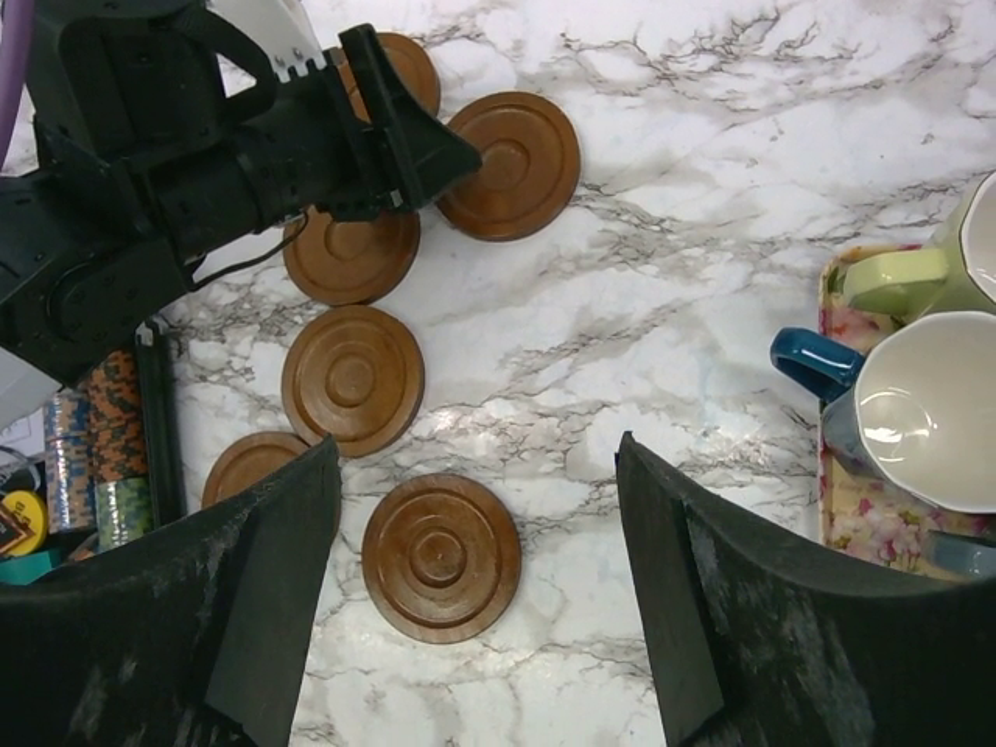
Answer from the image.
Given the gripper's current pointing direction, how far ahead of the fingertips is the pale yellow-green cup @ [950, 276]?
12.5 centimeters
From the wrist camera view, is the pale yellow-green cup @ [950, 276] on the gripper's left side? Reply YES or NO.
NO
